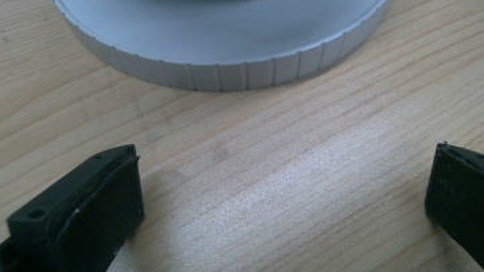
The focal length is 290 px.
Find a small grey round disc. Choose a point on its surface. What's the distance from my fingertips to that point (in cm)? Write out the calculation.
Where the fingertips would meet: at (277, 158), depth ~ 11.4 cm
Small grey round disc: at (251, 37), depth ~ 12.2 cm
Ahead = object depth - fingertip depth = 12.2 - 11.4 = 0.8 cm
Right of the fingertips ~ -1.0 cm
Down from the fingertips ~ -5.0 cm
Total distance = sqrt(ahead**2 + right**2 + down**2) = sqrt(0.8**2 + (-1.0)**2 + (-5.0)**2) = 5.2 cm
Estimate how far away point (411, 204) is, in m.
0.11
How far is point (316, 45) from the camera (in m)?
0.12
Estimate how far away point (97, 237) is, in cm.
6.7
